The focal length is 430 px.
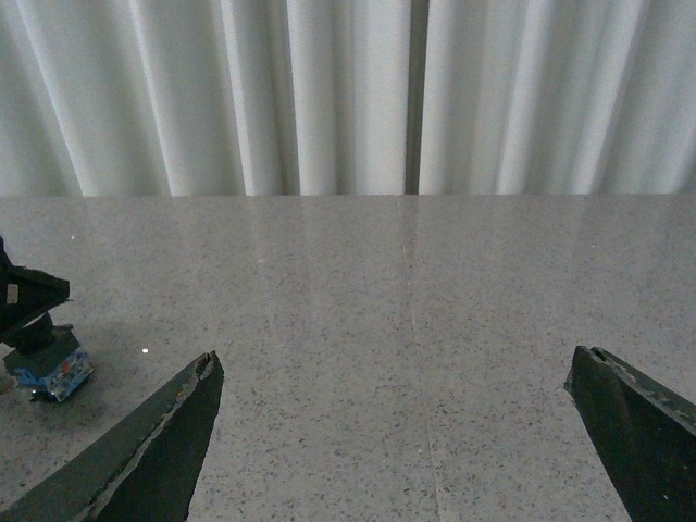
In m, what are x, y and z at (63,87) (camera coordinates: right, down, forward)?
(-0.387, -0.243, 0.583)

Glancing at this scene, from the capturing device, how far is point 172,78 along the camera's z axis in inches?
22.97

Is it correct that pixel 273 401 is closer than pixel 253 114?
Yes

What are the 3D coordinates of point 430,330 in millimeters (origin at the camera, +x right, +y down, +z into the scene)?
(68, 53, 358)

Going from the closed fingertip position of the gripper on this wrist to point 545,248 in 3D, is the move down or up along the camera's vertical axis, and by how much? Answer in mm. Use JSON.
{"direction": "up", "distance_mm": 42}

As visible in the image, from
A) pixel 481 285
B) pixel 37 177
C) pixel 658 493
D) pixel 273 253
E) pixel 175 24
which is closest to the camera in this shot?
pixel 658 493

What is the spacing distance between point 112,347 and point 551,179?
61.4 centimetres

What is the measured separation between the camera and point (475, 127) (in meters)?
0.62

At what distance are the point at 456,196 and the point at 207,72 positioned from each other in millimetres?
395

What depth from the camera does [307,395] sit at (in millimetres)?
296

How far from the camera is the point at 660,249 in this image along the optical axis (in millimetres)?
475

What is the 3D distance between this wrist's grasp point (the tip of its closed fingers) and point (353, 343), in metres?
0.25

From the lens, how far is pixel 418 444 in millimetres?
260

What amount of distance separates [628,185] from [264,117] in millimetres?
547

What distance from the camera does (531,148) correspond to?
1.998 feet

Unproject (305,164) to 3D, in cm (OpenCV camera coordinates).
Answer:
(-6.3, -14.7, 62.9)

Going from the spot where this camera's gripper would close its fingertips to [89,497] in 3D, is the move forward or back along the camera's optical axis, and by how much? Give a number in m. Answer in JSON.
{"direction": "back", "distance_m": 0.041}

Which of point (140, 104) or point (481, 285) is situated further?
point (140, 104)

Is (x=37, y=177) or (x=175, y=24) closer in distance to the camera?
(x=175, y=24)

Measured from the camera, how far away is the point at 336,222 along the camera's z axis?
0.55 meters

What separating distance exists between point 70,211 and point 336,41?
0.43 m

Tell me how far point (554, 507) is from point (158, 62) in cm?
63.3

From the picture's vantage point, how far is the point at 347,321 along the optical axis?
37.1 centimetres

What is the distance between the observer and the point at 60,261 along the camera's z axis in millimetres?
475

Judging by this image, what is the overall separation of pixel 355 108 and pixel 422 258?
0.870 ft

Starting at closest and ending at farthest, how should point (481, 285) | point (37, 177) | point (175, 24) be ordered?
point (481, 285)
point (175, 24)
point (37, 177)

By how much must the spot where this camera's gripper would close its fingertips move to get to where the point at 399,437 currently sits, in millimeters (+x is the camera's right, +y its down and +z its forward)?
(24, 83, 164)
